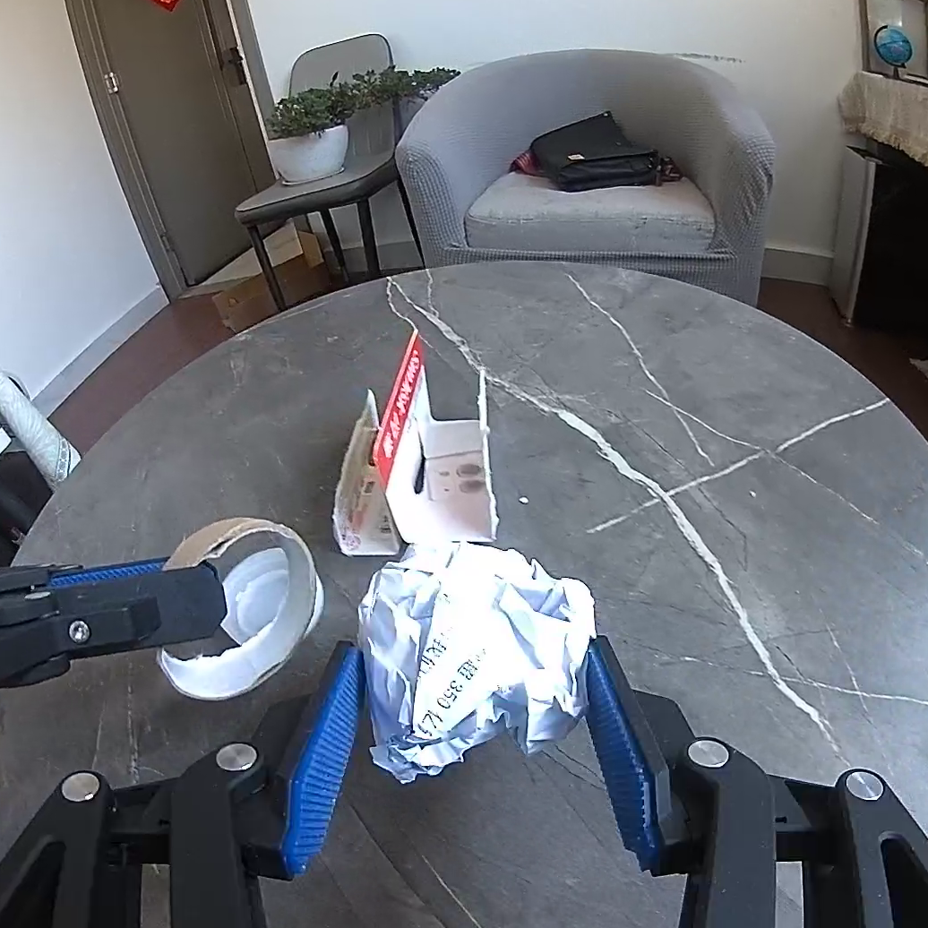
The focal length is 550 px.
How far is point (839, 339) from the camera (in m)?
1.12
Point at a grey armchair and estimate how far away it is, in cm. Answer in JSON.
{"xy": [592, 219], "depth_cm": 89.1}
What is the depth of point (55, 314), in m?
1.57
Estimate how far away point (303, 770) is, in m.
0.08
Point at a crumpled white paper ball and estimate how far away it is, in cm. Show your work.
Pixel: (476, 655)
Edge pixels: (368, 668), (588, 645)
Span in pixels = √((588 − 368)² + (668 − 645)²) = 221 px
Physical span ≈ 4.6 cm
Distance from the camera = focal length × physical span / span in pixels = 550 × 4.6 / 221 = 11.4 cm
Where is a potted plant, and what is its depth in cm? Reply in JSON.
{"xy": [319, 136], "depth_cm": 112.4}
